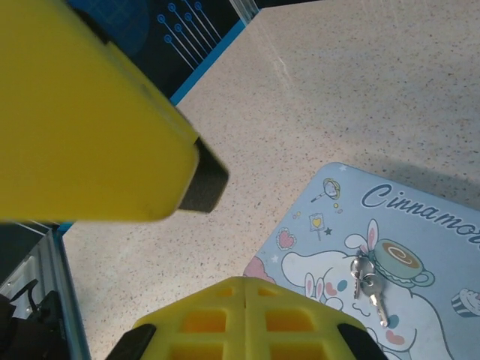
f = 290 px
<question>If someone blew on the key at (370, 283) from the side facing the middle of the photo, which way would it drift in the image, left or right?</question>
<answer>Right.</answer>
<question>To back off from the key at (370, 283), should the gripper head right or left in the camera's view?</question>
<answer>Left.</answer>
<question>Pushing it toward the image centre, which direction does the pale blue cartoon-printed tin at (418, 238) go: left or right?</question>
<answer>Left.</answer>
